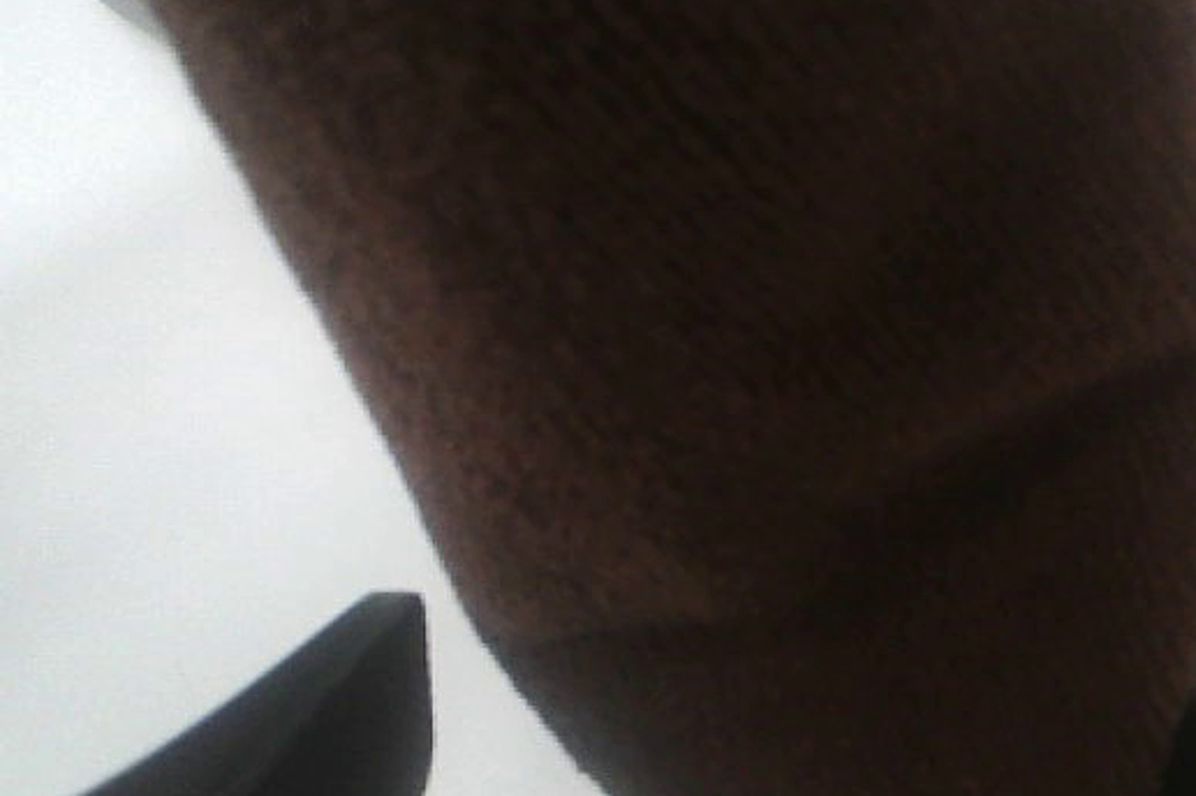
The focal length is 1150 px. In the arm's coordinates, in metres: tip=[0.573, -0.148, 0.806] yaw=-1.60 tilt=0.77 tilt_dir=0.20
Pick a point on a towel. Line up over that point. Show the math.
Towel: pixel (764, 322)
Going straight down, the gripper lands at: (742, 675)
Gap right in the image ≈ 0.011 m
Gap up in the image ≈ 0.016 m
Image right, in the arm's axes = (cos(yaw), sin(yaw)) = (cos(-1.60), sin(-1.60)) = (-0.029, -1.000)
Image up, in the arm's axes = (-sin(yaw), cos(yaw)) = (1.000, -0.029)
Move = gap right · image right + gap up · image up = 0.011 · (-0.029, -1.000) + 0.016 · (1.000, -0.029) = (0.016, -0.011) m
Goal = tip + move = (0.573, -0.148) + (0.016, -0.011) = (0.589, -0.159) m
Length of the move = √(0.016² + (-0.011)²) = 0.019 m
Lined up before the move (within 0.02 m)? 0.019 < 0.02, so yes
